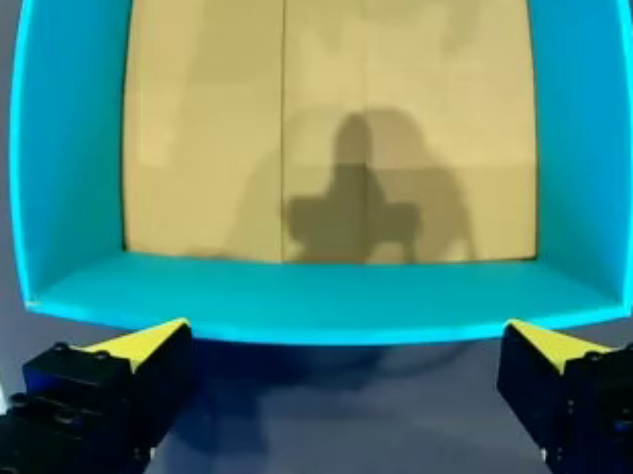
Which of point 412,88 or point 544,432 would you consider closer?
point 544,432

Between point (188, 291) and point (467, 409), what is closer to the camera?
point (188, 291)

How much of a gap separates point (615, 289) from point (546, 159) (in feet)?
0.45

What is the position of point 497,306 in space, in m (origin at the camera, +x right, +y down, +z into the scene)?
(0.104, 0.043, 0.235)

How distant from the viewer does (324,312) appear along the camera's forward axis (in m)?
0.24

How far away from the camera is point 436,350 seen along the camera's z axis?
36.1 cm

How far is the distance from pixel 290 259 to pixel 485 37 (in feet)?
0.81

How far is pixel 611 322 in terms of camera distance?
1.135 feet

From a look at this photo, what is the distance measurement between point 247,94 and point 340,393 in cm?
27.1

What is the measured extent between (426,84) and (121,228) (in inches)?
11.36

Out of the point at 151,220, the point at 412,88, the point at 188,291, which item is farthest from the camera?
the point at 151,220

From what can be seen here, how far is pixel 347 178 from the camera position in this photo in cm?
33.7

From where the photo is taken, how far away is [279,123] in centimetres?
33.3

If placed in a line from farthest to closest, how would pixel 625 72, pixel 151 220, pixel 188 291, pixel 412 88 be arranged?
pixel 151 220, pixel 412 88, pixel 188 291, pixel 625 72

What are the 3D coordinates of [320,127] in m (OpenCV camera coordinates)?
(0.003, -0.086, 0.332)

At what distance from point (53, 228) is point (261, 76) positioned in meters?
0.20

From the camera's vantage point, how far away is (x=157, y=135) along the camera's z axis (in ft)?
1.12

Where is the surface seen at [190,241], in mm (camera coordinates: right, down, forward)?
(-107, 6, 356)

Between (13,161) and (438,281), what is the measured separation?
294 millimetres

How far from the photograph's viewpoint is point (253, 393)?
0.38m

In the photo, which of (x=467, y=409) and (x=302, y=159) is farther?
(x=467, y=409)

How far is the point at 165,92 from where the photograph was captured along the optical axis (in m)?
0.34

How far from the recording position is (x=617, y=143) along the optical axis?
20.2 centimetres
